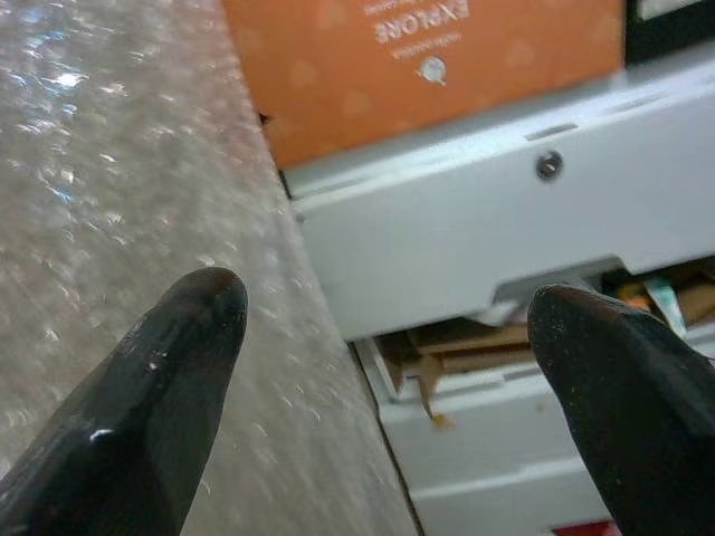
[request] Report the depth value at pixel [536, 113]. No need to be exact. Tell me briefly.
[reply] 14in or so.
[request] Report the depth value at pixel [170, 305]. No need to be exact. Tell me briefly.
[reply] 3in or so.
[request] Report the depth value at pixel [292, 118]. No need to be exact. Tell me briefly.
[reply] 13in or so.
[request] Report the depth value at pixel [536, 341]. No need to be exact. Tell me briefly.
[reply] 4in or so.
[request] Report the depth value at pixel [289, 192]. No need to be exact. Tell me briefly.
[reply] 15in or so.
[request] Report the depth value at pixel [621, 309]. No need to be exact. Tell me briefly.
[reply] 3in or so.
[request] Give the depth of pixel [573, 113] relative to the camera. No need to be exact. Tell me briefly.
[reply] Depth: 14in.
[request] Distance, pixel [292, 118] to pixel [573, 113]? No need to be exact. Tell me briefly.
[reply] Approximately 9in.
